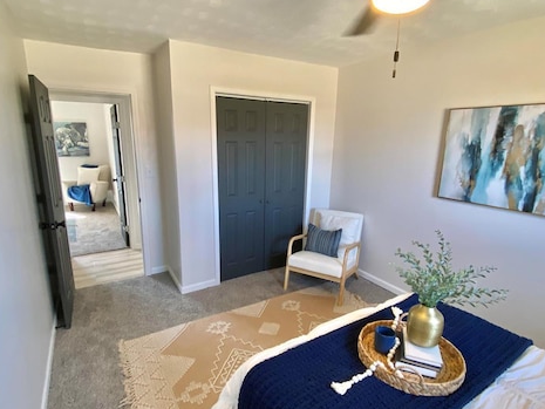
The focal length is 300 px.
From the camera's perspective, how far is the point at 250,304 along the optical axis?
2970 mm

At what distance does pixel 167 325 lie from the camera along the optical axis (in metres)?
2.60

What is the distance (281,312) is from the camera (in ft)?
9.31

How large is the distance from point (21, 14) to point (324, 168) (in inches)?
122

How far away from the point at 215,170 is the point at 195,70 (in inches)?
37.2

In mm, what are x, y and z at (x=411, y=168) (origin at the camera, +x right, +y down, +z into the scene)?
(1341, -349, 2956)

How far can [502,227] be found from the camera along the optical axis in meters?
2.39

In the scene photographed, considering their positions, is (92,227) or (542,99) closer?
(542,99)

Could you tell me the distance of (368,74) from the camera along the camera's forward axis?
10.7 ft

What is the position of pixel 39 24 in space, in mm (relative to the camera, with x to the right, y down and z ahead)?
(-1752, -1353, 2235)

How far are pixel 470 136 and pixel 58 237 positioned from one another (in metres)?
3.40

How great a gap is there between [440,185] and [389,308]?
149 centimetres

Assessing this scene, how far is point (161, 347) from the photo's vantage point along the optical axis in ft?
7.58

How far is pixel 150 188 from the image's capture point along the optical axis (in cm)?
337

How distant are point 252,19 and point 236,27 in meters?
0.22

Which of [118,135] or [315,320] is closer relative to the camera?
[315,320]

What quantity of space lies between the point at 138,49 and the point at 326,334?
9.90 feet

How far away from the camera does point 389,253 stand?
3243 millimetres

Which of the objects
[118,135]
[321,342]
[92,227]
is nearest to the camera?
[321,342]

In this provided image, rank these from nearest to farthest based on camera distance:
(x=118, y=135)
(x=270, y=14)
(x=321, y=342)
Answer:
(x=321, y=342) → (x=270, y=14) → (x=118, y=135)

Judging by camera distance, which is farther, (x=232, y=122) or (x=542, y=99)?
(x=232, y=122)

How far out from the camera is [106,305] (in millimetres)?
2869

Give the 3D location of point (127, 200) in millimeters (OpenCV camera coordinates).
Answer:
(-2034, -48, 4179)
